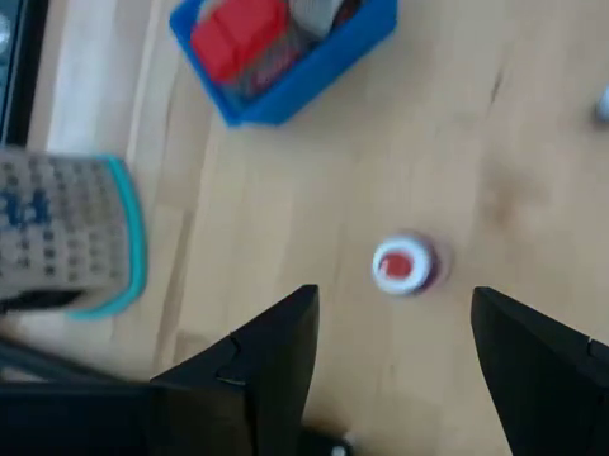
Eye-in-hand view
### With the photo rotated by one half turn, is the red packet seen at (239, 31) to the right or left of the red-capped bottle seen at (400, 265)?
right

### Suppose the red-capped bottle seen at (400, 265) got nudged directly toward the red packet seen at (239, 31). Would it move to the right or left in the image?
left

